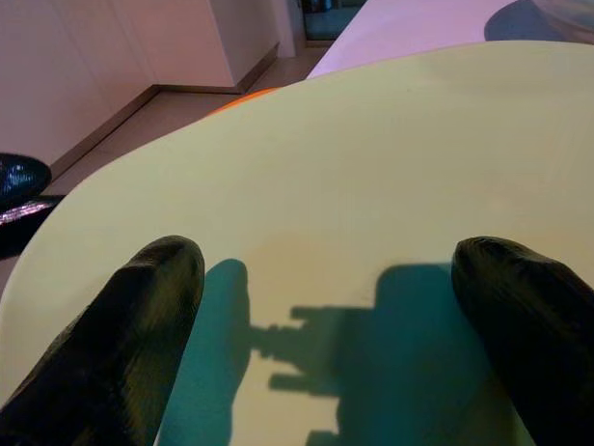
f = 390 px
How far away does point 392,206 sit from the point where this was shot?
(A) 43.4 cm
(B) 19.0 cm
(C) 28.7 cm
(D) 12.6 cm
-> (D) 12.6 cm
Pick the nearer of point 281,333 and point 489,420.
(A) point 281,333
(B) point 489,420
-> (B) point 489,420
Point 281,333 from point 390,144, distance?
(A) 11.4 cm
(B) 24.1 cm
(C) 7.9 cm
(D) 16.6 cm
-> (C) 7.9 cm
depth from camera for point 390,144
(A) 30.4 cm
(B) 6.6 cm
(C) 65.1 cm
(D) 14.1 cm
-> (D) 14.1 cm
